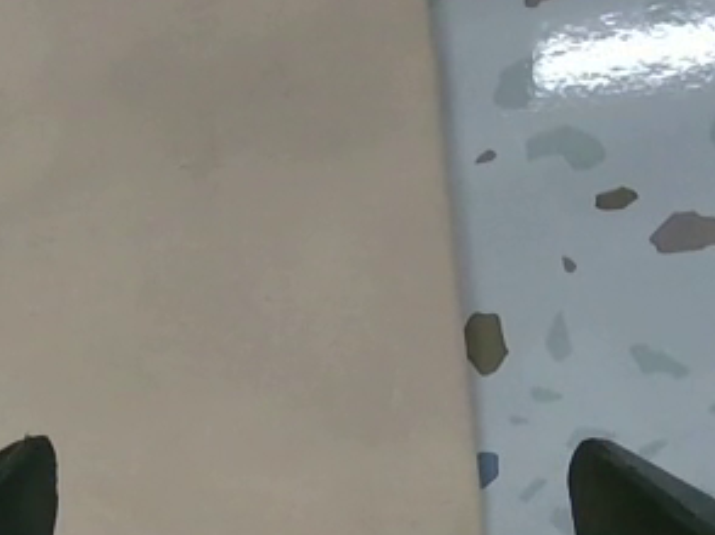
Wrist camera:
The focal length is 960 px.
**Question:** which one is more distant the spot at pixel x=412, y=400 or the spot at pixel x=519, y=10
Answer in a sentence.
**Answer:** The spot at pixel x=412, y=400 is further.

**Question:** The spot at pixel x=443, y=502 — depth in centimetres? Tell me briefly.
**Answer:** 29.4 centimeters.

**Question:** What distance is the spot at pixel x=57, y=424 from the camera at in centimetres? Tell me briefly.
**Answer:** 28.4 centimeters from the camera.

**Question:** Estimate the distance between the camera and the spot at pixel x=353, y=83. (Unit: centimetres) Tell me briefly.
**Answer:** About 23.7 centimeters.

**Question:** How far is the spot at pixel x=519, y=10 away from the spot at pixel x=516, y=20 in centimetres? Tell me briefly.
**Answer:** Just about 0.2 centimeters.

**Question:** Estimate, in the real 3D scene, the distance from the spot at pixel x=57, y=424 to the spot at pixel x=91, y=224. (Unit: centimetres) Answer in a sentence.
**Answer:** The distance is about 6.9 centimeters.

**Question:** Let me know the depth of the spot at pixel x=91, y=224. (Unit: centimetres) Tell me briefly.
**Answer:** Close to 25.4 centimeters.

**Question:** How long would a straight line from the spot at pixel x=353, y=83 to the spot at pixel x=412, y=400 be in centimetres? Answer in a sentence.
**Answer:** They're about 9.4 centimeters apart.

